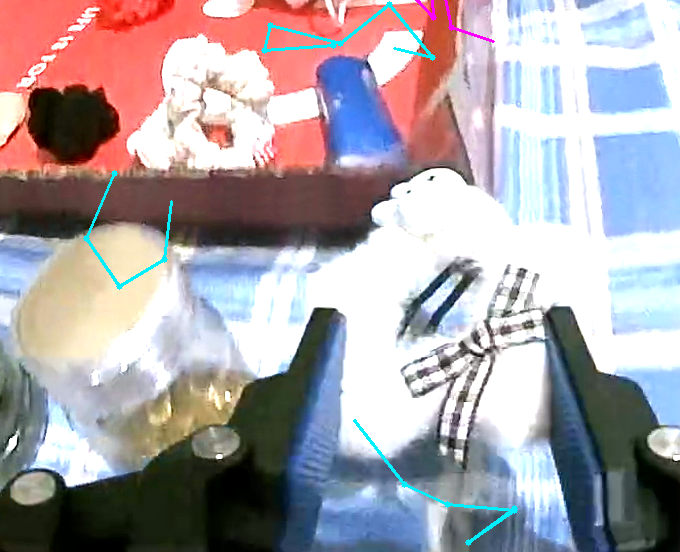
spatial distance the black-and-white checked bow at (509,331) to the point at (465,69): 3 inches
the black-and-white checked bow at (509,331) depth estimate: 4 inches
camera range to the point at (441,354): 5 inches
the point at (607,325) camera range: 7 inches
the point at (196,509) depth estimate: 3 inches
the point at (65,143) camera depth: 10 inches
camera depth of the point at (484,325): 4 inches
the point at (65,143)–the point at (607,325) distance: 9 inches
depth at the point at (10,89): 13 inches
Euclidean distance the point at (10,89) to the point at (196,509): 14 inches
